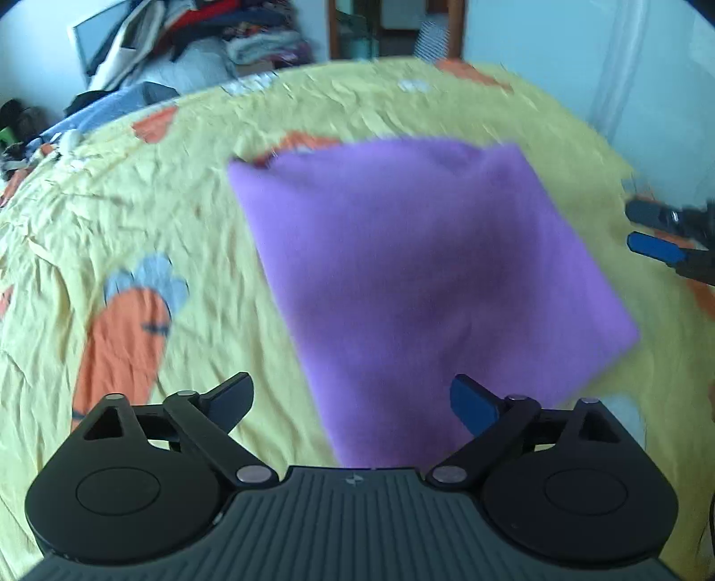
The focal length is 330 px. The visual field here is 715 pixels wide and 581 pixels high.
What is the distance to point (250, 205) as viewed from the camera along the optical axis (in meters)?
0.250

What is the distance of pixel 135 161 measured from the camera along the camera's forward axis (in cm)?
33.4

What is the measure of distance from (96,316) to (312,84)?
42.7 cm

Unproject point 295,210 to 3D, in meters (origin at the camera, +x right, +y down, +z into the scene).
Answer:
(-0.043, -0.067, 0.242)

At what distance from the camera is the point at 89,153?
0.376 meters

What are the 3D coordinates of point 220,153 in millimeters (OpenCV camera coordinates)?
(-145, -159, 319)

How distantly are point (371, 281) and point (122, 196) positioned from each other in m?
0.293

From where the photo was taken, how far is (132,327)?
20.9 cm

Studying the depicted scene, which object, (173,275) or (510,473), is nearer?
(510,473)

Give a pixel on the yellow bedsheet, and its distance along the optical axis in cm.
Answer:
[133,188], 29.5 cm

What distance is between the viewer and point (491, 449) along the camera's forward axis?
67 millimetres

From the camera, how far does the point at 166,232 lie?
264 mm

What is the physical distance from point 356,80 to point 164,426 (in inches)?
20.09

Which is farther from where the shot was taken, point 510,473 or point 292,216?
point 292,216

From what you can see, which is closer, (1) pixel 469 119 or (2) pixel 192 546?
(2) pixel 192 546

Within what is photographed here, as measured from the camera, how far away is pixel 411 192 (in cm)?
25.0

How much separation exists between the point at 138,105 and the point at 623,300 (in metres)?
1.022

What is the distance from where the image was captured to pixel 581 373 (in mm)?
164
